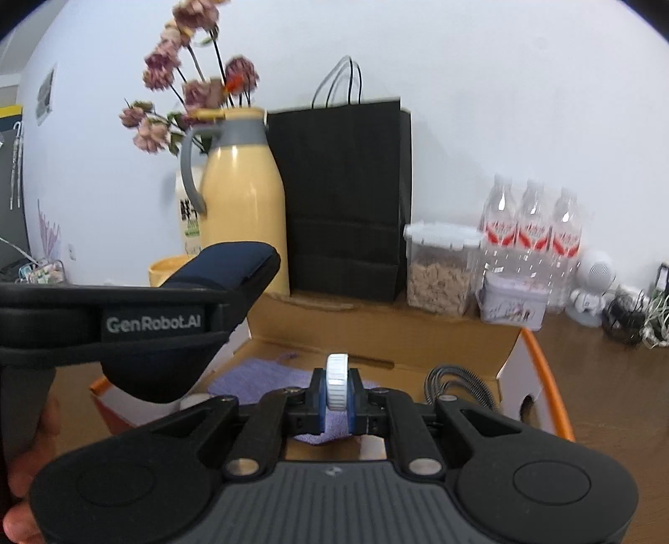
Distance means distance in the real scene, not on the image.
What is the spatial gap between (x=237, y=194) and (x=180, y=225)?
0.205 m

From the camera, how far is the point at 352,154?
444 millimetres

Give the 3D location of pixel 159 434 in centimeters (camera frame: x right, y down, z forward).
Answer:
(-4.3, 3.3, 6.3)

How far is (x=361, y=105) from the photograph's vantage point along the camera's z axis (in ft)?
1.338

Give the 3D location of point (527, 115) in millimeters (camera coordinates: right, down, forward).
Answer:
(338, -329, 394)

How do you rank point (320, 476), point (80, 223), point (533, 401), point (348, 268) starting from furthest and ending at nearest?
point (80, 223), point (348, 268), point (533, 401), point (320, 476)

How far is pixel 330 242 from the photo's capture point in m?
0.514

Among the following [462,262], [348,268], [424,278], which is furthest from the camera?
[348,268]

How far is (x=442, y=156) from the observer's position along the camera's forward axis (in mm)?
489

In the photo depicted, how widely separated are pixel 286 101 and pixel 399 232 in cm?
38.1

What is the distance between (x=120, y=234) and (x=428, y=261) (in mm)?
1055

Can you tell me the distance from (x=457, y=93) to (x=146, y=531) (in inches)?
24.42

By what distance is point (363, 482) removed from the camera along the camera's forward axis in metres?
0.052

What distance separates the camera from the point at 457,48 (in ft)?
1.275

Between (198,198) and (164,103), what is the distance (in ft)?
1.938

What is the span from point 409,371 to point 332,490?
29.2 cm

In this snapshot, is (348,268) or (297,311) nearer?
(297,311)

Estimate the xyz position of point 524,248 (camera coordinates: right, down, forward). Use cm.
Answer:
(31.5, -9.1, 44.5)

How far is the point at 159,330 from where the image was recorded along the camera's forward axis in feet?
0.264

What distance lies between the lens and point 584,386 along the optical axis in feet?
0.914

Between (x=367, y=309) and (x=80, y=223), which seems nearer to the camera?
(x=367, y=309)

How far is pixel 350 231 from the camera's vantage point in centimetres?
49.2
